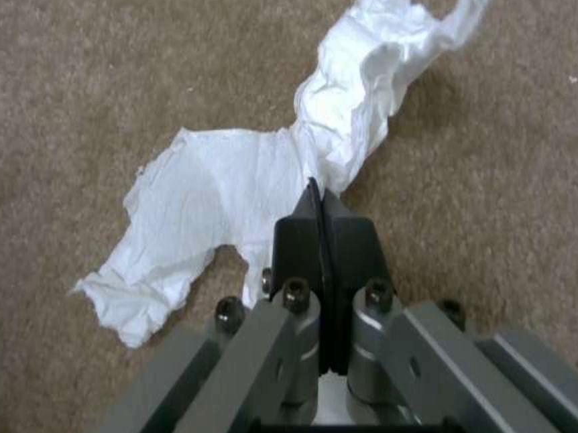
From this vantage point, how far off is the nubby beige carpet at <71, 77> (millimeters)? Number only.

183

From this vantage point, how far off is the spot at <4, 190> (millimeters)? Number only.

164

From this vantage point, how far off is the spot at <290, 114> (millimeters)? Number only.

165

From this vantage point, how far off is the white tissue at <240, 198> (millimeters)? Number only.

146

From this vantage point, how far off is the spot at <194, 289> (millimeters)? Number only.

145

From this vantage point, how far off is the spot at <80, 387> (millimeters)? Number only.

134

